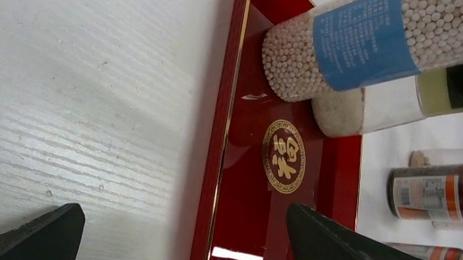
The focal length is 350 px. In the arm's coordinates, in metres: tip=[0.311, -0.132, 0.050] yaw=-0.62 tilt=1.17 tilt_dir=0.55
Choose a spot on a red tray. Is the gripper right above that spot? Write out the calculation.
Red tray: at (271, 159)
Where the gripper would land: (135, 212)
Gap right in the picture ≈ 0.109 m
Gap up in the picture ≈ 0.040 m
Picture right, in the arm's axes = (cos(yaw), sin(yaw)) = (cos(-0.62), sin(-0.62)) = (0.814, -0.581)
Picture up, in the arm's axes = (-sin(yaw), cos(yaw)) = (0.581, 0.814)
Move = gap right × picture right + gap up × picture up = 0.109 × (0.814, -0.581) + 0.040 × (0.581, 0.814) = (0.112, -0.031) m
Goal = tip + move = (0.311, -0.132) + (0.112, -0.031) = (0.423, -0.163) m
Length of the move = √(0.112² + (-0.031)²) = 0.116 m
Lined up (within 0.02 m)? 0.116 ≥ 0.02, so no
